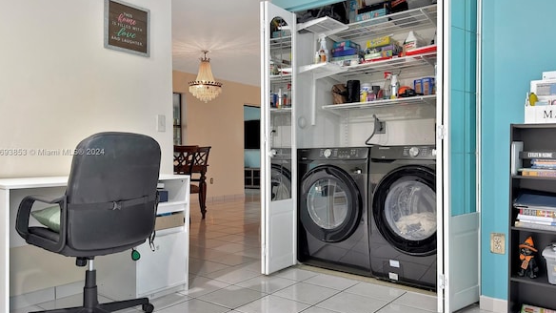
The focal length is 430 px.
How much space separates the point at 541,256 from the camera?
2.31 m

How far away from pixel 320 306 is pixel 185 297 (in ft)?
2.82

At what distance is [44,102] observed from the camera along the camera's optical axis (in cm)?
270

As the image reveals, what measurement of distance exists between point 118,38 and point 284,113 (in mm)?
1316

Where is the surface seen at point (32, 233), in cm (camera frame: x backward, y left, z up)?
(-214, 121, -38)

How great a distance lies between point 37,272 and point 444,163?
2537 mm

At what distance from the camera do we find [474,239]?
252 cm

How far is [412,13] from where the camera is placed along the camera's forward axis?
3146mm

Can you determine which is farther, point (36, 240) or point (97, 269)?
point (97, 269)

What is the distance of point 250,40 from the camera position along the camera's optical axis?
5.49m

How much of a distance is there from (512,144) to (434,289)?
1.11 metres

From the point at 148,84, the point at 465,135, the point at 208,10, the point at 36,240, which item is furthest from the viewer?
the point at 208,10

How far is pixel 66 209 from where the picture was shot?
6.42 feet

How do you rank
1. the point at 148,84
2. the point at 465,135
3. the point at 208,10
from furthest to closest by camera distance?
the point at 208,10, the point at 148,84, the point at 465,135

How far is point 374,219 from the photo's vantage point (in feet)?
9.84

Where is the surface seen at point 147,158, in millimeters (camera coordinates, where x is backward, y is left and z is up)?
(-2133, 650, -11)

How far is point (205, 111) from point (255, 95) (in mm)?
1407

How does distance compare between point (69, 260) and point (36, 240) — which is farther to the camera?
point (69, 260)

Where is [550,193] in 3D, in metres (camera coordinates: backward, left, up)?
(-2.26, -1.47, -0.20)

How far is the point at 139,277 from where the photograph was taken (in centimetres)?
259

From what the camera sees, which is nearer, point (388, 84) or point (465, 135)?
point (465, 135)

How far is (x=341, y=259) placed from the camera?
3.21 meters

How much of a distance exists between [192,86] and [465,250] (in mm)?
4684
